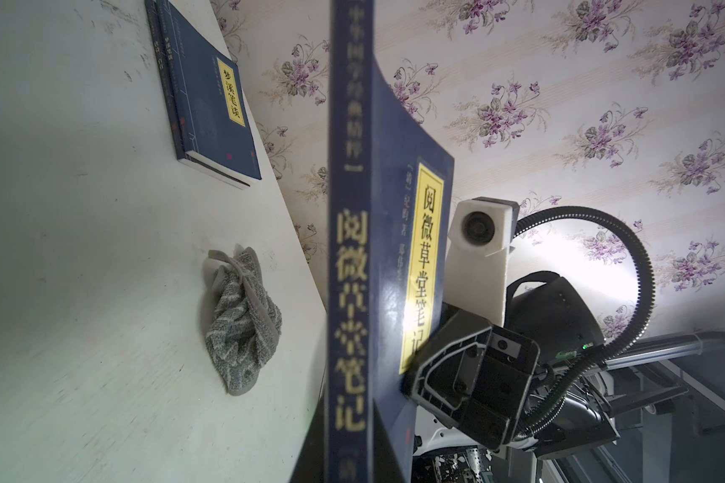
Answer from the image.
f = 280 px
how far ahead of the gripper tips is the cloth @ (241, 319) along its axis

Measured along the approach axis, the fingertips are short of the cloth @ (241, 319) by 0.172 m.

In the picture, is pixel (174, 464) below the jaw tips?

Yes.

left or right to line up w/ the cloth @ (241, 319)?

To line up with the cloth @ (241, 319), the gripper must shift left.

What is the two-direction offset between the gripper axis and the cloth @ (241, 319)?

The in-plane displacement from the gripper axis to the cloth @ (241, 319) amounts to 0.113 m left and 0.109 m down.

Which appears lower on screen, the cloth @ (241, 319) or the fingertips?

The fingertips are lower in the picture.

